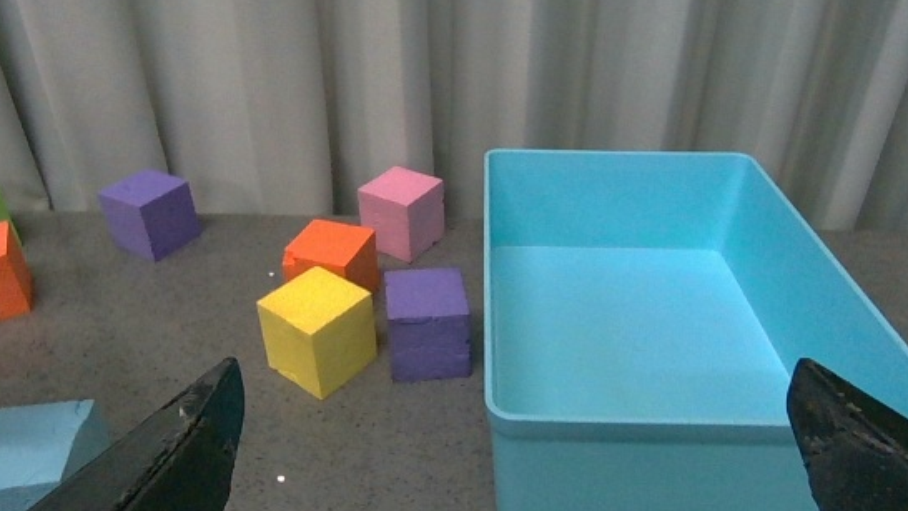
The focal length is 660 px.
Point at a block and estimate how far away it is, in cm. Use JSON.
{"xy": [320, 337], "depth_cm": 45.1}
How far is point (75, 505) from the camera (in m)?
0.069
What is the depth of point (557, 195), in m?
0.627
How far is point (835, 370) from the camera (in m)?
0.428
